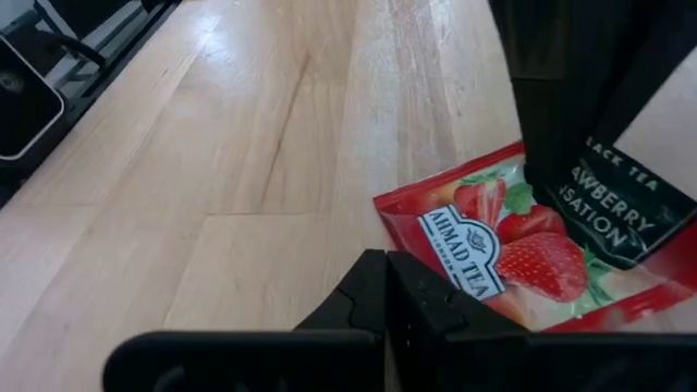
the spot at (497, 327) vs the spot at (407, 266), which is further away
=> The spot at (407, 266).
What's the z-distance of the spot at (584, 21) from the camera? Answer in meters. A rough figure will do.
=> 0.09 meters.
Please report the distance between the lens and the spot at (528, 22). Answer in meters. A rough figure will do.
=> 0.10 meters.
